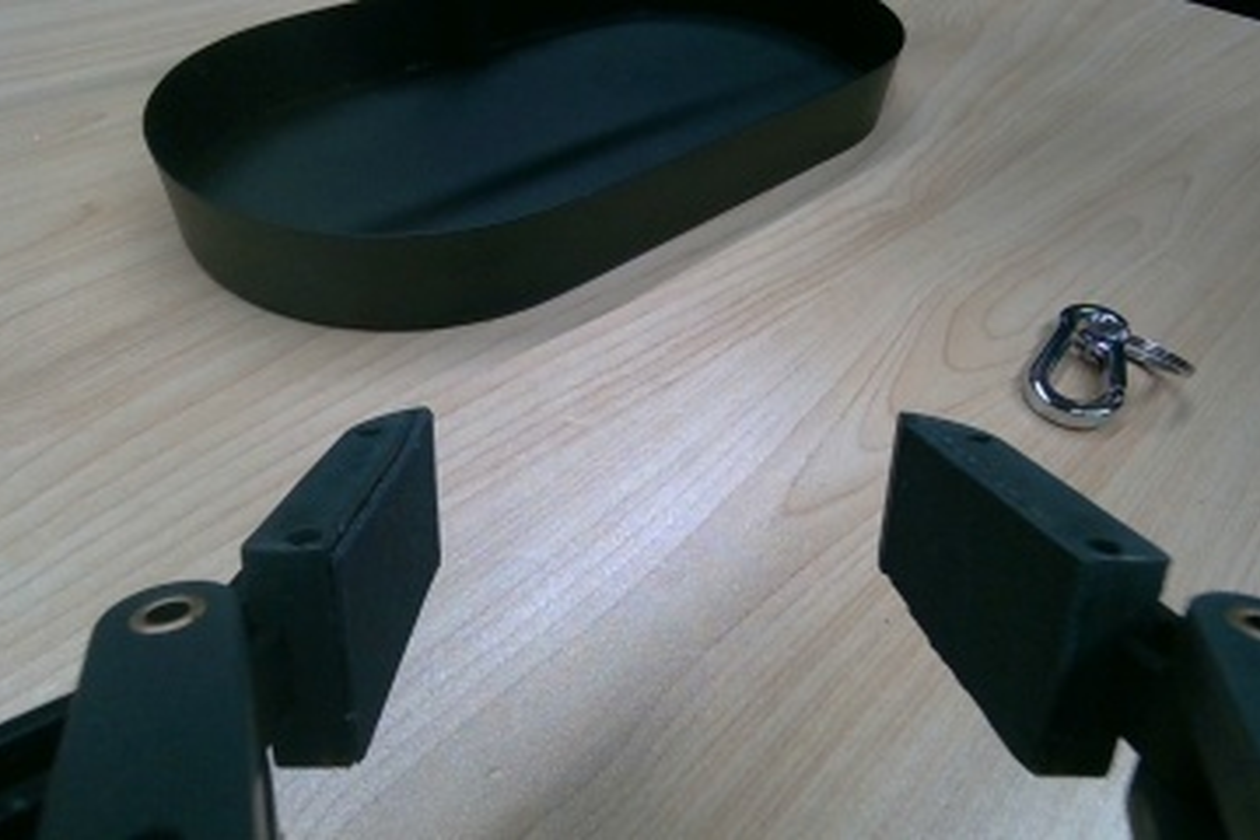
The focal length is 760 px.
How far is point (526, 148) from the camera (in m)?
0.275
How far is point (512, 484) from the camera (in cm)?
17.5
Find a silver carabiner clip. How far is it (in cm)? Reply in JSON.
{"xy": [1097, 334], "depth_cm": 20.8}
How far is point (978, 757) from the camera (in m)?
0.137
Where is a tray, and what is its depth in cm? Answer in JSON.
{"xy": [432, 155], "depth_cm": 26.7}
